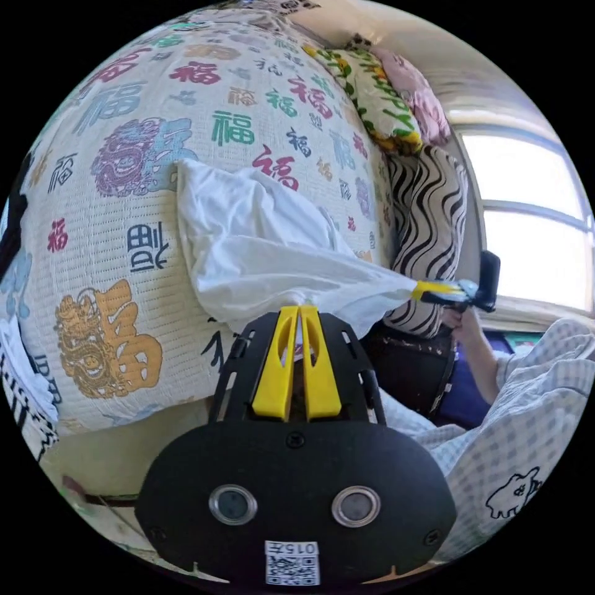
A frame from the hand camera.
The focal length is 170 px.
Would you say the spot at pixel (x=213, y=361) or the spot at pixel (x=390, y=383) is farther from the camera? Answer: The spot at pixel (x=390, y=383)
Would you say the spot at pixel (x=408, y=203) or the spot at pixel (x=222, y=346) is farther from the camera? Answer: The spot at pixel (x=408, y=203)
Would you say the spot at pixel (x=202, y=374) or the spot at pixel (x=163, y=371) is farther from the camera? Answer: The spot at pixel (x=202, y=374)
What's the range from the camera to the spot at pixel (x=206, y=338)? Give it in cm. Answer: 28.6 cm
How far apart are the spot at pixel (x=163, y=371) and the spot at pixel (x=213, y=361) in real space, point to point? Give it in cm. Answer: 9.7 cm
